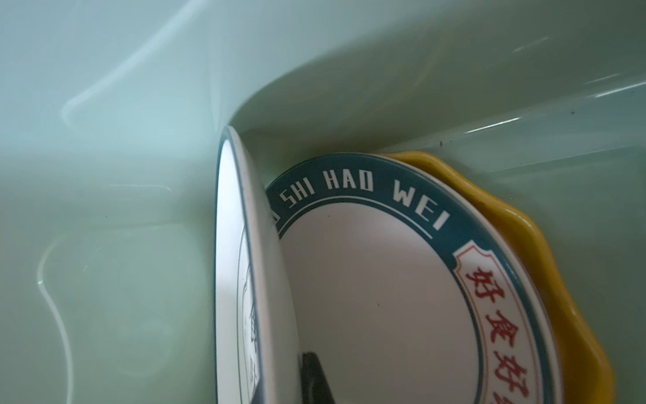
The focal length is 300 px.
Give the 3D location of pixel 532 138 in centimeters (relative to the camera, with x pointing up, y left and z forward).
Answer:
(2.7, -9.4, 14.6)

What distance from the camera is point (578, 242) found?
5.45 inches

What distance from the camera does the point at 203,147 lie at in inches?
5.32

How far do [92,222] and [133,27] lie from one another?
0.137 metres

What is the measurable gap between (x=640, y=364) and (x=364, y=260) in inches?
4.28

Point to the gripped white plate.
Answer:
(252, 269)

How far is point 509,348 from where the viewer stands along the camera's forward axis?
119mm

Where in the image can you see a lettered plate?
(379, 315)

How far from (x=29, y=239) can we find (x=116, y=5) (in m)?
0.145

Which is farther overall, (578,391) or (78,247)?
(78,247)

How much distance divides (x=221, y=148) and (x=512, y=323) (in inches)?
5.06

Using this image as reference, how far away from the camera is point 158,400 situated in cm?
17.1

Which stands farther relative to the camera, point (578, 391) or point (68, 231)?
point (68, 231)

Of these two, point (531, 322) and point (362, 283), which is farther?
point (362, 283)

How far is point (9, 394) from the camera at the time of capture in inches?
4.89

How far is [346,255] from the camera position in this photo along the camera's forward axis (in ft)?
0.535

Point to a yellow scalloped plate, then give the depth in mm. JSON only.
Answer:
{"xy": [576, 338], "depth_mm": 119}

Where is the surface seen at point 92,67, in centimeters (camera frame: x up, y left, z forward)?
(3.5, 6.4, 7.5)

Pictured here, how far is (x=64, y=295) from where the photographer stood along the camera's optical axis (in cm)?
14.3

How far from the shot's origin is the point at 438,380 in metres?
0.136
